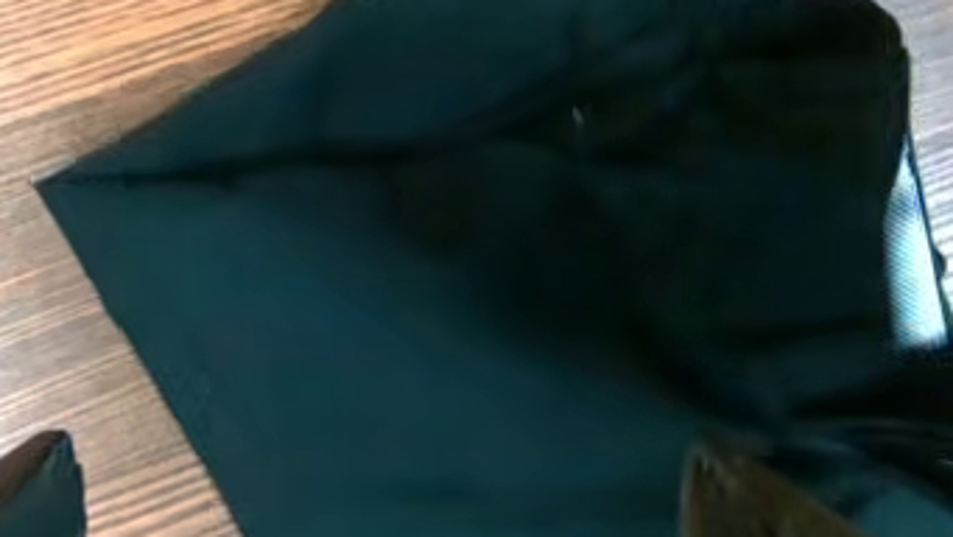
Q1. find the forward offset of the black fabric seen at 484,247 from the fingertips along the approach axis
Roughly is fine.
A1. 20 centimetres

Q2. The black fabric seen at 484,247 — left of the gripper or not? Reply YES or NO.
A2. NO

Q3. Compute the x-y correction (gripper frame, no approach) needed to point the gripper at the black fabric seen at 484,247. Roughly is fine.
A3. 3 centimetres right; 10 centimetres down

